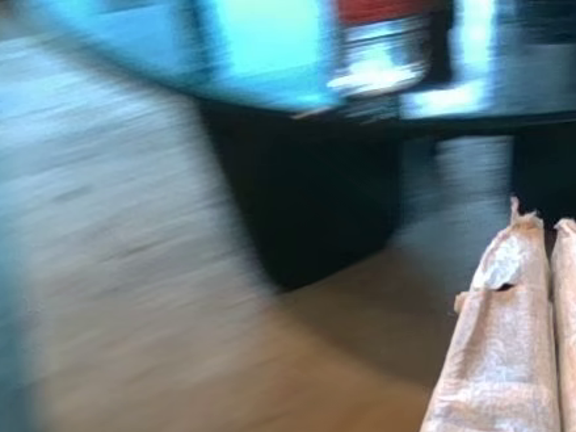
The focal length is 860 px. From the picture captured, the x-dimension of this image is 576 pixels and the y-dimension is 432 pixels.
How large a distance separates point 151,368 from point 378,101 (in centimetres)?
55.3

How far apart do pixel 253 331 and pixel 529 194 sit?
16.77 inches

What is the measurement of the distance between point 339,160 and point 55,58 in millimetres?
921

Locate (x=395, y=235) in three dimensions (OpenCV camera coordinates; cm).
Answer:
(15.7, 2.9, 122.3)

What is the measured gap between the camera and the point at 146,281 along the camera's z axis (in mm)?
1223

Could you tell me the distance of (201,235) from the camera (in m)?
1.29

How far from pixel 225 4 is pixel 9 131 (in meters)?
0.85

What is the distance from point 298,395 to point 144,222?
1.407 feet

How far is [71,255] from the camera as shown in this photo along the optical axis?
128.7 centimetres

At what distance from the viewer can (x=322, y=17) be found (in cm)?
79.5

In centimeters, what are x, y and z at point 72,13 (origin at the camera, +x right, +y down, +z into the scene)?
(-18.8, -18.0, 84.6)

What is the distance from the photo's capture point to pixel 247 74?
2.388 ft

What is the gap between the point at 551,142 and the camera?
3.599 ft

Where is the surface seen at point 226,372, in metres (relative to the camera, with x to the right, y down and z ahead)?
(-0.072, 0.194, 1.067)

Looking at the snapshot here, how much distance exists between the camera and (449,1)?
0.80 meters

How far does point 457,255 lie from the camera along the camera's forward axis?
117.9 cm

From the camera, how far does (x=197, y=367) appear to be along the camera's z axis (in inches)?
42.46
